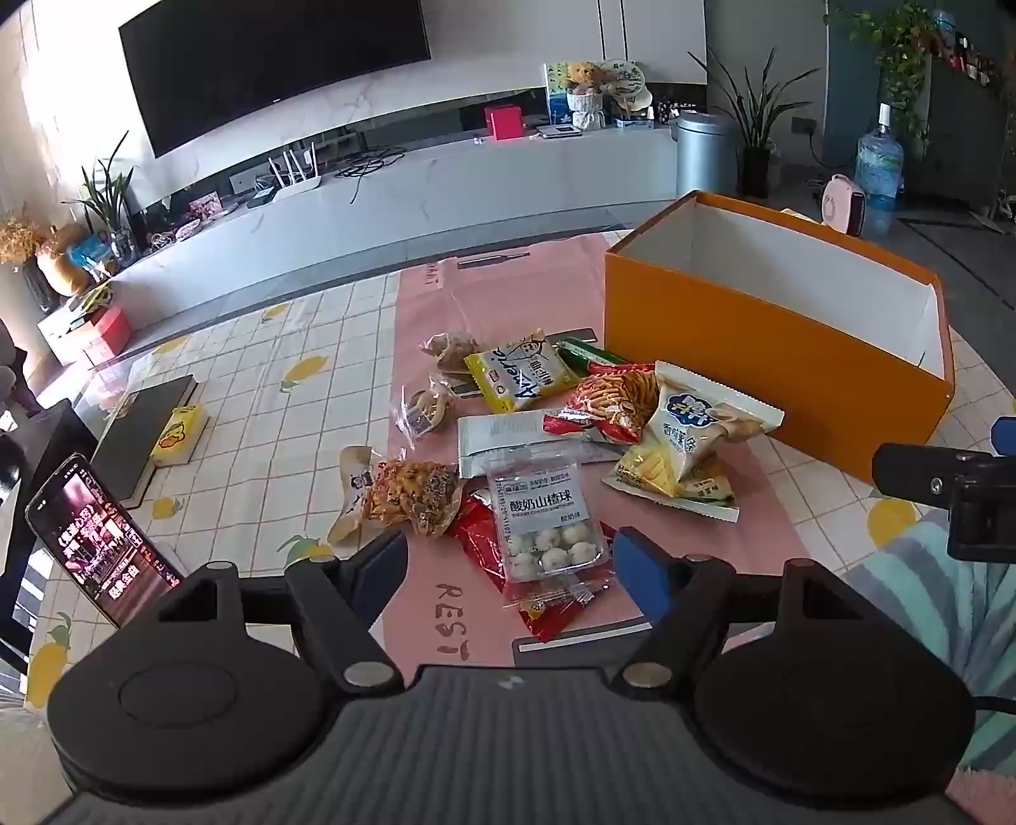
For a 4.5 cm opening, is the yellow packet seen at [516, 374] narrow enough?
no

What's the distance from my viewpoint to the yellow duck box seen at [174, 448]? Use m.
0.42 m

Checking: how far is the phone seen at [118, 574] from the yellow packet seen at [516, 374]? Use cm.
37 cm

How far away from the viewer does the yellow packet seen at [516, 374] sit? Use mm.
414 mm

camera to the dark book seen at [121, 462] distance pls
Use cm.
42 cm

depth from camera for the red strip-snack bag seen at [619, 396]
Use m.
0.34 m

